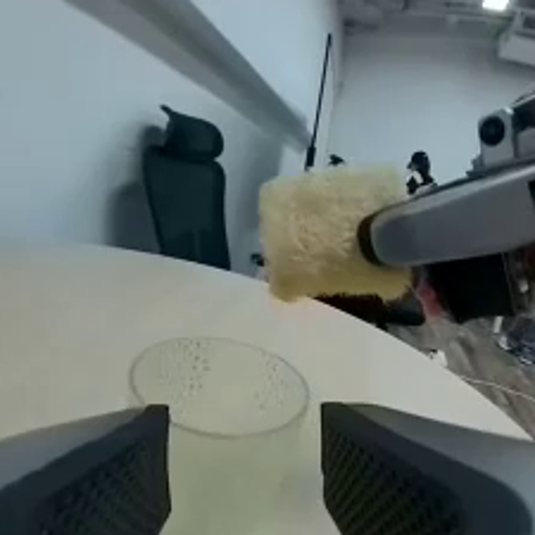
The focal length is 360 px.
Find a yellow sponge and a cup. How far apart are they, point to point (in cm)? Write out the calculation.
Yellow sponge: pixel (310, 215), depth: about 16.0 cm
Cup: pixel (236, 400), depth: about 16.3 cm
Difference across the image: about 9.6 cm
Depth difference = 16.3 - 16.0 = 0.3 cm
Distance = sqrt(difference across the image^2 + depth difference^2) = sqrt(9.6^2 + 0.3^2) = 9.6 cm
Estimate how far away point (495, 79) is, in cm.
339.0
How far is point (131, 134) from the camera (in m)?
1.098
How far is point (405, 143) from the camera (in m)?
3.709
